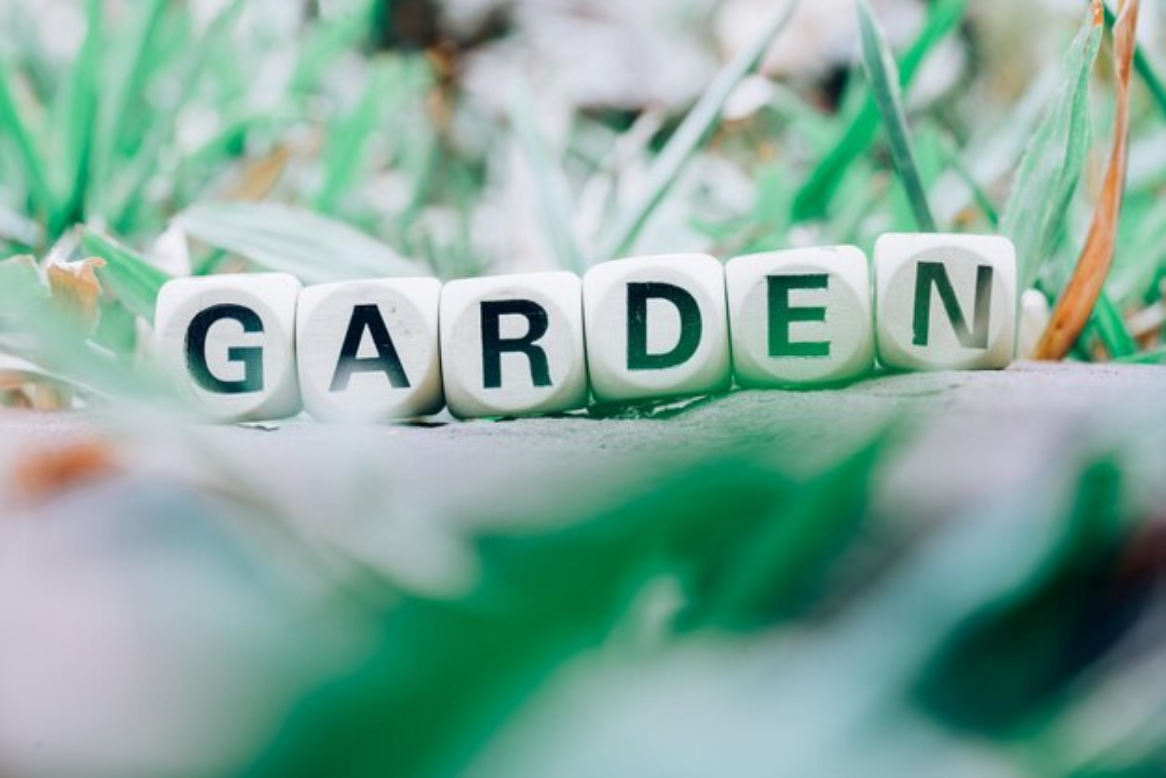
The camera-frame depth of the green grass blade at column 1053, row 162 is 0.19m.
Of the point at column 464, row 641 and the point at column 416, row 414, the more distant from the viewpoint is the point at column 416, row 414.
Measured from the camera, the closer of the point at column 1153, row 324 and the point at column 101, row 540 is the point at column 101, row 540.
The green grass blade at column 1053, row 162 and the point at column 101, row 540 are 0.12m apart.
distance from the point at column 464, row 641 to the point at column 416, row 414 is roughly 0.06m
